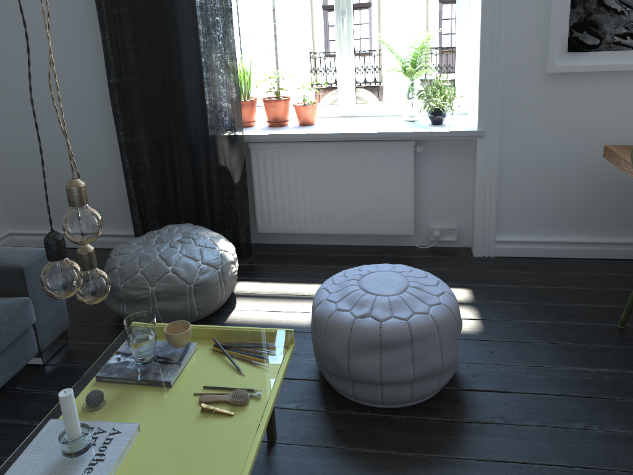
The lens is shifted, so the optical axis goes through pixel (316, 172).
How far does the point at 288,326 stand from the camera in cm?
262

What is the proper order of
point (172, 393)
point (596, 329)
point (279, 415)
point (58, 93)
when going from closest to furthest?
point (58, 93) < point (279, 415) < point (596, 329) < point (172, 393)

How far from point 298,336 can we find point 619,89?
6.90 ft

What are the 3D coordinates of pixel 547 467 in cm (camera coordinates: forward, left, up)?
(174, -74, -94)

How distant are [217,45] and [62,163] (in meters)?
1.38

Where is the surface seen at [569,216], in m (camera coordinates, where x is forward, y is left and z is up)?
(3.12, -1.45, -0.25)

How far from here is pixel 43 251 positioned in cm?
242

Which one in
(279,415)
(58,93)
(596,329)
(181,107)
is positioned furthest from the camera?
(181,107)

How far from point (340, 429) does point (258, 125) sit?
204cm

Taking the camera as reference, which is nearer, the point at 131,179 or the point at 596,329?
the point at 596,329

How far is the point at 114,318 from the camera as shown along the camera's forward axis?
9.12ft

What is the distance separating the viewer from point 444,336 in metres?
2.00

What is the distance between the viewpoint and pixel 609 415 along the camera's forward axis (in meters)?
1.95

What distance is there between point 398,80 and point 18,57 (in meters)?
2.40

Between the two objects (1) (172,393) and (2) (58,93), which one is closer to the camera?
(2) (58,93)

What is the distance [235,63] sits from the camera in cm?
308

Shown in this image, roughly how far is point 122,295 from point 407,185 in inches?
66.2

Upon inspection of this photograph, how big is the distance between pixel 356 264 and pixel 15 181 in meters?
2.35

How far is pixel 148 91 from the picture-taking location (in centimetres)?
317

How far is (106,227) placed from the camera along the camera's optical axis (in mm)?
3640

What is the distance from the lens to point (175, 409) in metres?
10.6

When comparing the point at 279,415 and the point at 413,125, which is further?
the point at 413,125

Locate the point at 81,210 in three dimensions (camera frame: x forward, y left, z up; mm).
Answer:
(1048, 452, -73)
